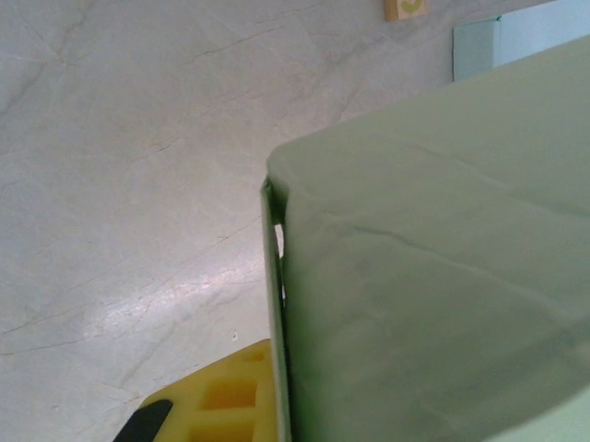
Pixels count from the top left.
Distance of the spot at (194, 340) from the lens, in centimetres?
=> About 29.4 centimetres from the camera.
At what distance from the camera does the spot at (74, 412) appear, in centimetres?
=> Somewhere near 26.8 centimetres.
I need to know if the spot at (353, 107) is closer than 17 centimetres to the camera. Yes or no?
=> No.
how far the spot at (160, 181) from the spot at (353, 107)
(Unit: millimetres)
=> About 160 millimetres.
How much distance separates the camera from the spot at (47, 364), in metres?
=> Maybe 0.248 metres.
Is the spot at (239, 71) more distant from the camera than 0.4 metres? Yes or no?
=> No.
